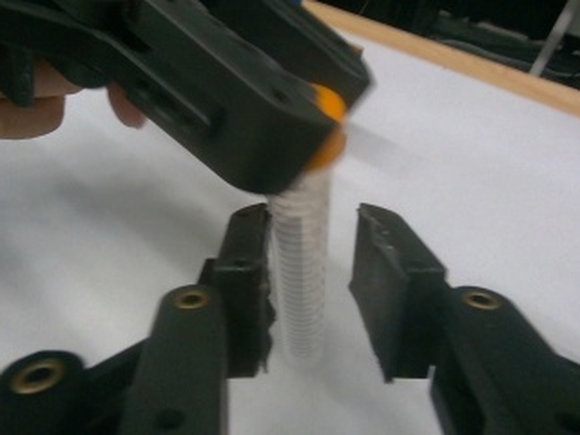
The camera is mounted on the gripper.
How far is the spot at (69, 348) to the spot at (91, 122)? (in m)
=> about 0.208 m
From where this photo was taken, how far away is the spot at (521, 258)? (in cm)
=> about 26.2 cm
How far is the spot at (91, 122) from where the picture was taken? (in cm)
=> about 33.3 cm
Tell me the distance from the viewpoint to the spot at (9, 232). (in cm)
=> about 25.1 cm
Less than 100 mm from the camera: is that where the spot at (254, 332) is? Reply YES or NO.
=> YES
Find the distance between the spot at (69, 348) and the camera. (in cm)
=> about 20.3 cm
